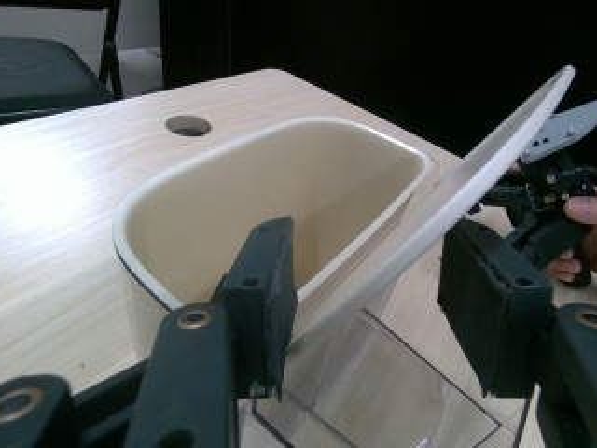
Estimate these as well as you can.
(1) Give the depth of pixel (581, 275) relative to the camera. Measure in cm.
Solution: 35.3 cm
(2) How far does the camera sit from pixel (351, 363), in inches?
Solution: 10.6 in
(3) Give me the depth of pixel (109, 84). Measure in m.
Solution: 1.168 m
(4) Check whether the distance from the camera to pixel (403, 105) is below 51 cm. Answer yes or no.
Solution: no
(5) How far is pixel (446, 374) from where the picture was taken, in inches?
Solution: 10.9 in
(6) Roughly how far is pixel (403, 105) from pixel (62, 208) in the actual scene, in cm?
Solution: 81.7 cm
